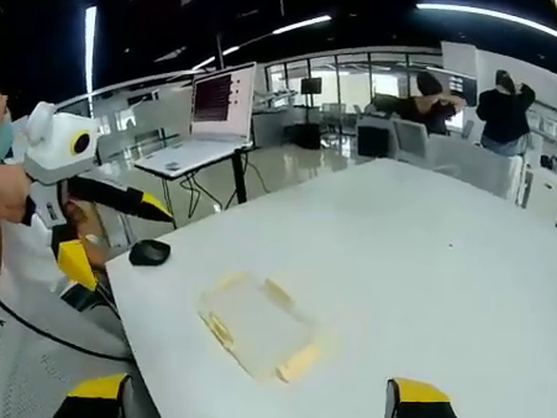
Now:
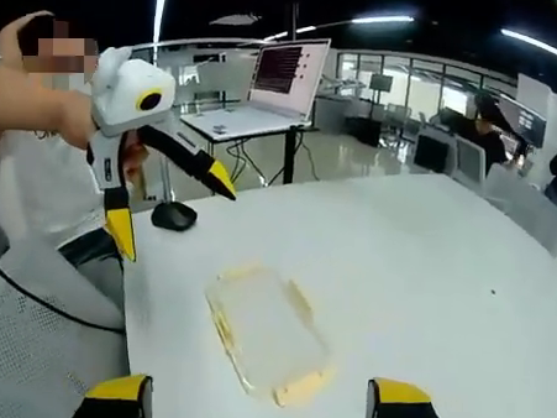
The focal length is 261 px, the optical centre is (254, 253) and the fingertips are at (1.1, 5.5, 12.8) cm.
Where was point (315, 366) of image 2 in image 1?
[306, 342]
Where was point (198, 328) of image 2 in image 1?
[197, 338]
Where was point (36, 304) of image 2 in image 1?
[51, 347]
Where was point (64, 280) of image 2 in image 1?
[70, 322]
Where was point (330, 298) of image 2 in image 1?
[305, 285]
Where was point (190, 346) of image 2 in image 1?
[194, 355]
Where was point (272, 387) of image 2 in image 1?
[275, 368]
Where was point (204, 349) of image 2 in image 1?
[207, 354]
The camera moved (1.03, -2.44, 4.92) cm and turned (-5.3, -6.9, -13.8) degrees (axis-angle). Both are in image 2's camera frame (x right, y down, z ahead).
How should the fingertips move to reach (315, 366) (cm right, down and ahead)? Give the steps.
Same point in image 1: (306, 342)
Lens distortion: too large to triangulate
Depth ~ 26.2 cm
Right of the camera ~ 6.6 cm
Down from the camera ~ 12.5 cm
From the fingertips = (right, down, depth) - fingertips = (6.6, 12.5, 26.2) - (1.1, 5.5, 12.8) = (5.5, 7.0, 13.4) cm
Would the fingertips close on that exact spot? no
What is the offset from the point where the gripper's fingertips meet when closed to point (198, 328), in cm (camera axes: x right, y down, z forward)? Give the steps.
Same point in image 1: (197, 338)
Lens distortion: small
Corrected for the turn = (197, 338) rotated by (5.3, 6.9, 13.8) degrees = (215, 299)
Disparity in y = 299 - 328 = -29 px
Pixels from centre = 299 - 253 = 46 px
Depth = (focal length * move down - pixels from centre * move ahead) / disparity = (261 * (-2.44) - 46 * 4.92) / (-29) = (-636.84 - 226.32) / (-29) = -863.16 / (-29) = 29.8 cm
Right of the camera ~ -6.8 cm
Down from the camera ~ 9.0 cm
From the fingertips = (right, down, depth) - fingertips = (-6.8, 9.0, 29.8) - (1.1, 5.5, 12.8) = (-7.9, 3.5, 17.0) cm
Would the fingertips close on that exact spot? no
